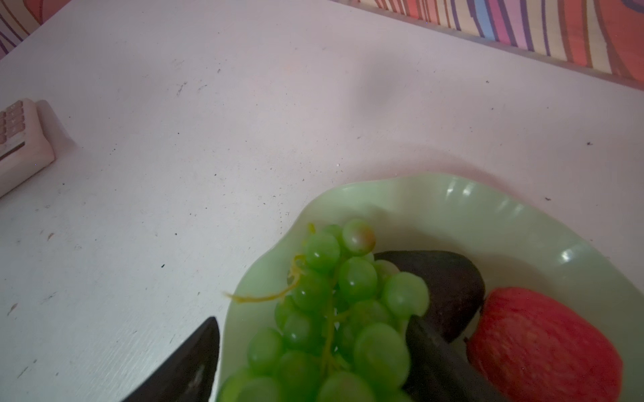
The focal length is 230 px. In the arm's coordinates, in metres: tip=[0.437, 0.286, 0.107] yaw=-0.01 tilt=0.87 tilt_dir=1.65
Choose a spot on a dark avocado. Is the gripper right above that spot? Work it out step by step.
Dark avocado: pixel (449, 281)
Where the gripper would land: (321, 314)
Gap right in the image: about 0.080 m
Gap up in the image: about 0.019 m
Image right, in the arm's axes = (cos(yaw), sin(yaw)) = (cos(-0.01), sin(-0.01)) = (1.000, -0.010)
Image up, in the arm's axes = (-sin(yaw), cos(yaw)) = (0.010, 1.000)
Move = gap right * image right + gap up * image up = 0.080 * (1.000, -0.010) + 0.019 * (0.010, 1.000) = (0.080, 0.018) m
Goal = tip + move = (0.437, 0.286) + (0.080, 0.018) = (0.517, 0.304) m
Distance to move = sqrt(0.080^2 + 0.018^2) = 0.082 m
Lined up (within 0.02 m)? 0.082 >= 0.02, so no
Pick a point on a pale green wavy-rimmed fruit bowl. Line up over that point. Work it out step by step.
Pale green wavy-rimmed fruit bowl: pixel (452, 194)
Where the gripper would land: (321, 314)
Gap right in the image: about 0.087 m
Gap up in the image: about 0.067 m
Image right, in the arm's axes = (cos(yaw), sin(yaw)) = (cos(-0.01), sin(-0.01)) = (1.000, -0.010)
Image up, in the arm's axes = (-sin(yaw), cos(yaw)) = (0.010, 1.000)
Move = gap right * image right + gap up * image up = 0.087 * (1.000, -0.010) + 0.067 * (0.010, 1.000) = (0.088, 0.066) m
Goal = tip + move = (0.437, 0.286) + (0.088, 0.066) = (0.525, 0.352) m
Distance to move = sqrt(0.088^2 + 0.066^2) = 0.110 m
Lined up to begin with (within 0.02 m)? 0.110 >= 0.02, so no
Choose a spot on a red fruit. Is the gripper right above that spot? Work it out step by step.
Red fruit: pixel (543, 343)
Where the gripper would land: (321, 314)
Gap right in the image: about 0.104 m
Gap up in the image: about -0.007 m
Image right, in the arm's axes = (cos(yaw), sin(yaw)) = (cos(-0.01), sin(-0.01)) = (1.000, -0.010)
Image up, in the arm's axes = (-sin(yaw), cos(yaw)) = (0.010, 1.000)
Move = gap right * image right + gap up * image up = 0.104 * (1.000, -0.010) + (-0.007) * (0.010, 1.000) = (0.104, -0.008) m
Goal = tip + move = (0.437, 0.286) + (0.104, -0.008) = (0.541, 0.278) m
Distance to move = sqrt(0.104^2 + (-0.008)^2) = 0.104 m
Lined up (within 0.02 m)? 0.104 >= 0.02, so no
